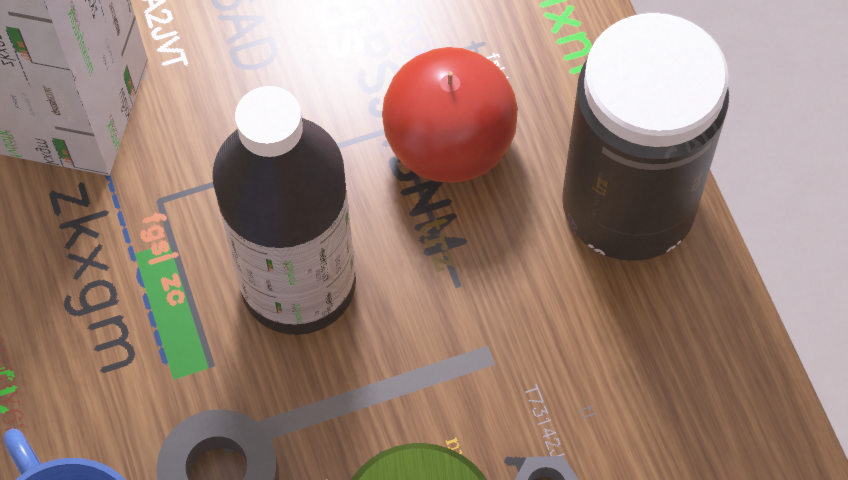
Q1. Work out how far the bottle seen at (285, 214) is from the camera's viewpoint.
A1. 33 inches, roughly.

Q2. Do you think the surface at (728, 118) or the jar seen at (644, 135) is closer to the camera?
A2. The jar seen at (644, 135), it seems.

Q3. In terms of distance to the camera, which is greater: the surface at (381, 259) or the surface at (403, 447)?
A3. That would be the surface at (381, 259).

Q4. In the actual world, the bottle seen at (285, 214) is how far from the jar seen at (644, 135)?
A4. 7 inches

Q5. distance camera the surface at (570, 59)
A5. Maybe 41 inches.

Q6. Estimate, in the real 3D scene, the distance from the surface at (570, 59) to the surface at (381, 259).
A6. Looks like 7 inches.

